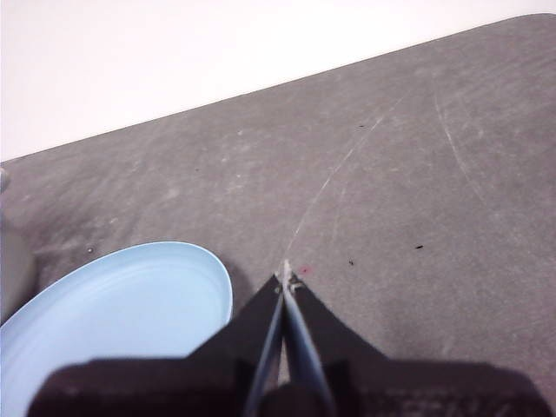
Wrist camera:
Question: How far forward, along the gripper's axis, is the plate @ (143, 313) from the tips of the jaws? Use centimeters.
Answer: About 14.9 cm.

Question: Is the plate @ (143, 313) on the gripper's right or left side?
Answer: My answer: left.

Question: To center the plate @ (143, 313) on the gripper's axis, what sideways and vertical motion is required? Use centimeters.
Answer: Move 11.3 cm to the left and 12.2 cm down.

